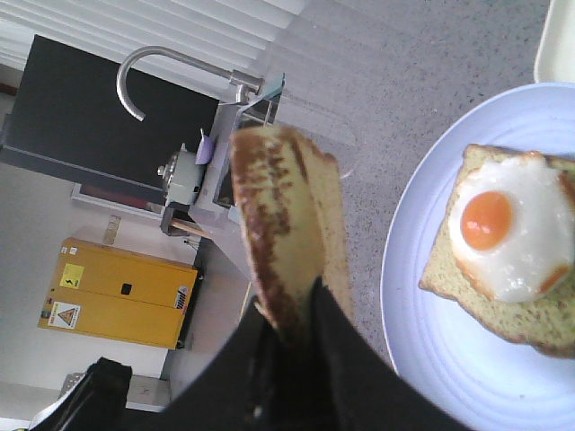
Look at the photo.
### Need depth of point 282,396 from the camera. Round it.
It's about 10 centimetres away.

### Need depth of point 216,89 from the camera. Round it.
It's about 192 centimetres away.

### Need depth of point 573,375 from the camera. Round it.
It's about 24 centimetres away.

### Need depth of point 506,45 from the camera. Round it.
It's about 36 centimetres away.

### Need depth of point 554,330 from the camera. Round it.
It's about 23 centimetres away.

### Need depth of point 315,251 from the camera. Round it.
It's about 11 centimetres away.

